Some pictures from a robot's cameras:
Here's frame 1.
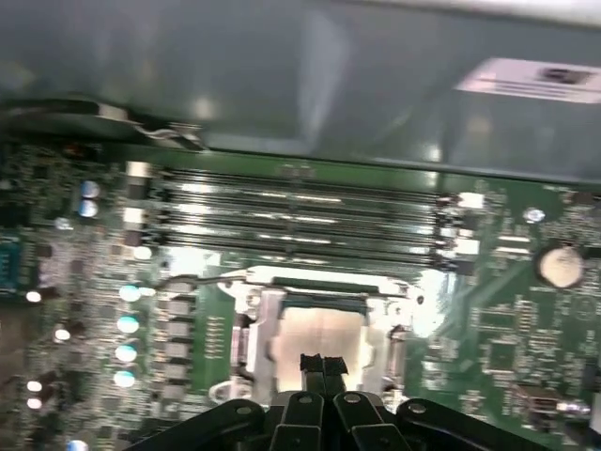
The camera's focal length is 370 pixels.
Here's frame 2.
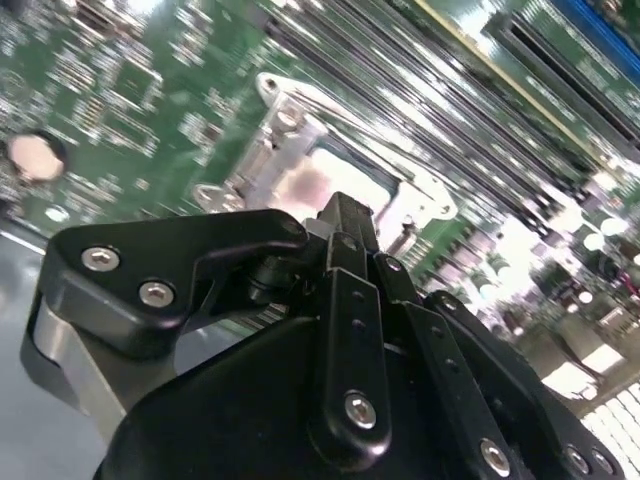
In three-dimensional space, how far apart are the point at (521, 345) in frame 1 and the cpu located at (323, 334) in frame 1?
The distance is about 0.103 m.
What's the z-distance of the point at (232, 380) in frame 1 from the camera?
The camera is 0.183 m from the point at (232, 380) in frame 1.
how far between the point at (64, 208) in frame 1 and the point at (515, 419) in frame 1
About 0.252 m, straight-line.
